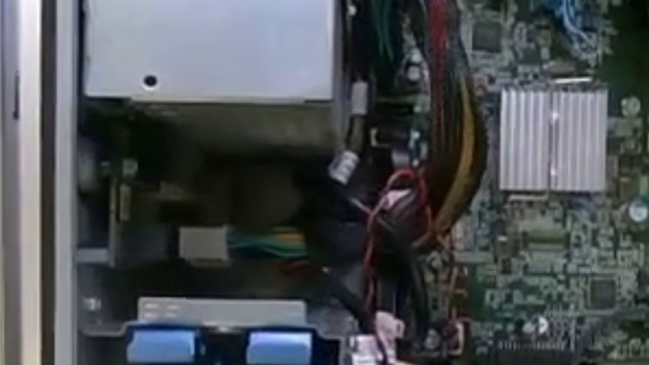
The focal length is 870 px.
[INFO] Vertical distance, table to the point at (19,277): 0.0 inches
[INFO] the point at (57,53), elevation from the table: 6.4 inches
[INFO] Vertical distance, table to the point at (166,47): 6.2 inches
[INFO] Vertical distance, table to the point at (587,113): 1.0 inches
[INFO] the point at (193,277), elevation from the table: 3.7 inches
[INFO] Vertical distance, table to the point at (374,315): 2.4 inches
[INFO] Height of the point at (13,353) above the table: 0.0 inches
